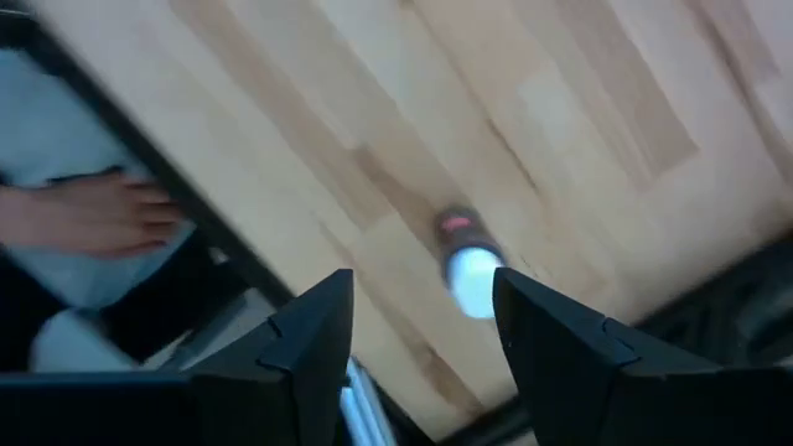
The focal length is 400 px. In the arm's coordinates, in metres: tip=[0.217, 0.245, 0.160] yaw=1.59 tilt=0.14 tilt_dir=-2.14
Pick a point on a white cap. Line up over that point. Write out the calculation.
White cap: pixel (475, 262)
Spot straight below the gripper: (439, 180)
Offset right in the image: about 0.019 m
Offset up in the image: about -0.020 m
Image right, in the arm's axes = (cos(yaw), sin(yaw)) = (cos(1.59), sin(1.59)) = (-0.019, 1.000)
Image up, in the arm's axes = (-sin(yaw), cos(yaw)) = (-1.000, -0.019)
Move = offset right * image right + offset up * image up = 0.019 * (-0.019, 1.000) + (-0.020) * (-1.000, -0.019) = (0.020, 0.019) m
Target = tip + move = (0.217, 0.245) + (0.020, 0.019) = (0.237, 0.264) m
Length of the move = sqrt(0.020^2 + 0.019^2) = 0.028 m
Lined up before moving (within 0.02 m)? 0.028 >= 0.02, so no
